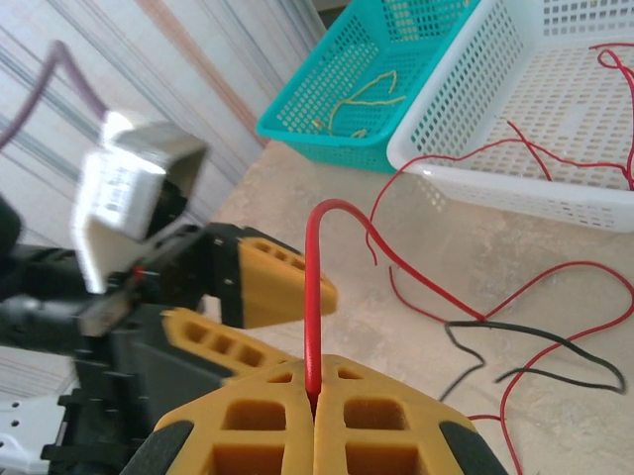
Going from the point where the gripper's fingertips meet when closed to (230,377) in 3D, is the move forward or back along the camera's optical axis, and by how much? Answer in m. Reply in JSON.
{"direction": "forward", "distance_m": 0.041}

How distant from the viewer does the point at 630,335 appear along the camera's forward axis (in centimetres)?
31.7

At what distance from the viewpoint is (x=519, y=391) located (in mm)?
335

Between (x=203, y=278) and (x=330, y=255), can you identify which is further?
(x=330, y=255)

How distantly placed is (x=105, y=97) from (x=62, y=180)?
15.1 centimetres

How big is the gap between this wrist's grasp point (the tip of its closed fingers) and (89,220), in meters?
0.121

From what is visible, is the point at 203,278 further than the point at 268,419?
Yes

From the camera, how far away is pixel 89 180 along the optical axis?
15.7 centimetres

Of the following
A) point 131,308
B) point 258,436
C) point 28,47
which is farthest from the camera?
point 28,47

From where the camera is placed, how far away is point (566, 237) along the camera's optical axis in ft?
1.267

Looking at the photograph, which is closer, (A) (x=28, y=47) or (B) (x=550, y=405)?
(B) (x=550, y=405)

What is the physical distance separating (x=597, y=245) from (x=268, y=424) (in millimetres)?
405

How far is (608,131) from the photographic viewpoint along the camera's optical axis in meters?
0.417

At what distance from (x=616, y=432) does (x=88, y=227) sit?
37.6cm

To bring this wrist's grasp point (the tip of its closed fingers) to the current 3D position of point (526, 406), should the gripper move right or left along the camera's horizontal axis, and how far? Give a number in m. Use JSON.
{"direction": "right", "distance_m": 0.178}

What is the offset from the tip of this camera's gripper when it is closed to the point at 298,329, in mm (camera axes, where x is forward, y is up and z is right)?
(399, -85, -21)

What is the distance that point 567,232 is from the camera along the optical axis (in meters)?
0.388

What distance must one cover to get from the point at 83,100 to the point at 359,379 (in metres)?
0.693

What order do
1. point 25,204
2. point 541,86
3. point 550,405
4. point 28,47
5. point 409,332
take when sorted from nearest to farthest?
1. point 550,405
2. point 409,332
3. point 541,86
4. point 28,47
5. point 25,204

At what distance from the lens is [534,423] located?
31.8 centimetres

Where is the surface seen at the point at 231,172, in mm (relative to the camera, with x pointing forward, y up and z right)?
(820, 131, -175)

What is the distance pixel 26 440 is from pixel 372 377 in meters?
0.421

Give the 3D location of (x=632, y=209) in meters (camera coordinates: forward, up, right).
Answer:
(0.299, 0.020, 0.245)

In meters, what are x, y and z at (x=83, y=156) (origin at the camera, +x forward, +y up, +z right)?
(0.630, 0.127, -0.376)

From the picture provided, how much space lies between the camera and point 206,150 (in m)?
0.185

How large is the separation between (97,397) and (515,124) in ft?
1.690

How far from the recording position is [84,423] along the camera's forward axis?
0.558ft
